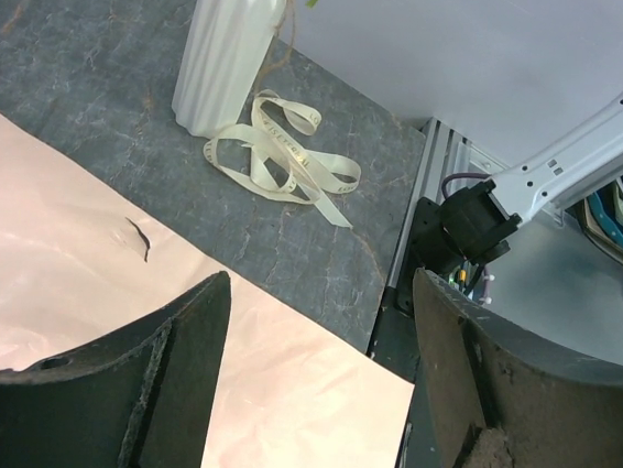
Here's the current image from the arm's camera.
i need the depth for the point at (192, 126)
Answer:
523 mm
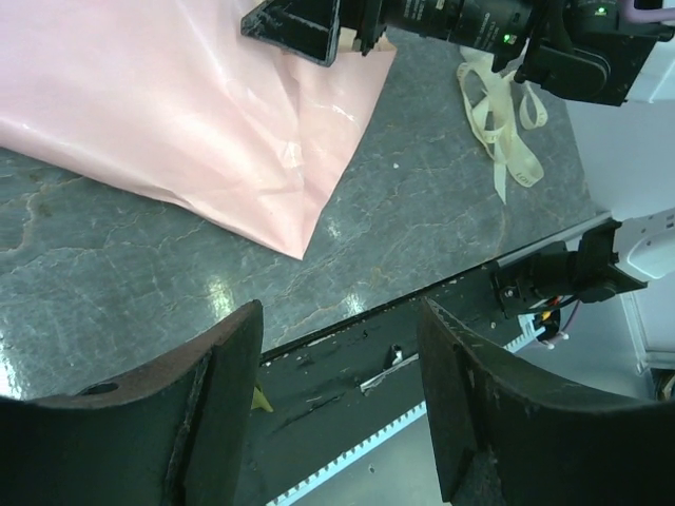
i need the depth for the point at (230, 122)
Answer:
349 mm
